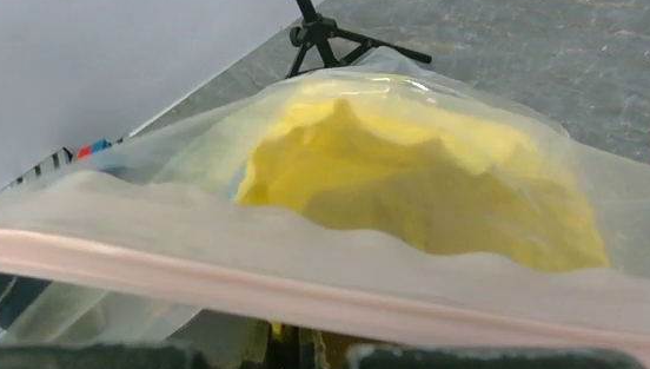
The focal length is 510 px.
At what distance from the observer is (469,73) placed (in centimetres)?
49.9

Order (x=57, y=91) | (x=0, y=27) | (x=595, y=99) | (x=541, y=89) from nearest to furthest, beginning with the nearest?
1. (x=595, y=99)
2. (x=541, y=89)
3. (x=0, y=27)
4. (x=57, y=91)

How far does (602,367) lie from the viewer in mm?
34

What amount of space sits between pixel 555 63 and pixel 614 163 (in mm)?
140

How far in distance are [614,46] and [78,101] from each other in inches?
24.99

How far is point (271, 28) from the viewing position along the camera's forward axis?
776mm

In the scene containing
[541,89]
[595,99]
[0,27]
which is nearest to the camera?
[595,99]

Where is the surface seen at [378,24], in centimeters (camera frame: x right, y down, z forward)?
(6.3, -19.1, 61.5)

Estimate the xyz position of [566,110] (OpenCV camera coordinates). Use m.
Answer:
(0.196, -0.060, 0.427)

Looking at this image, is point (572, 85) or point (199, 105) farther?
point (199, 105)

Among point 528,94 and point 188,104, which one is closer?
point 528,94

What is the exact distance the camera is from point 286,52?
0.649 meters

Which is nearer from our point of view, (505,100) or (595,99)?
(595,99)

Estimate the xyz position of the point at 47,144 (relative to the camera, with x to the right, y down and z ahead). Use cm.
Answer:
(-39.2, -5.7, 69.4)

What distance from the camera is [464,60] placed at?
0.514 m

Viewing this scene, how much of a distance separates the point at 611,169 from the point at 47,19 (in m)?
0.630

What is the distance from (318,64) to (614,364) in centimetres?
56.0

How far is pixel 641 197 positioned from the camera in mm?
337

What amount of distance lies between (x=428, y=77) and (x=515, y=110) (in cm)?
9.8

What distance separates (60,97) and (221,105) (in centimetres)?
24.0

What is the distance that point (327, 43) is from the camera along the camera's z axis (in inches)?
21.57

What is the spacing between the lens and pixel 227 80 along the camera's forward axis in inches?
25.89

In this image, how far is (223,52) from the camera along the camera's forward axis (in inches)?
29.79
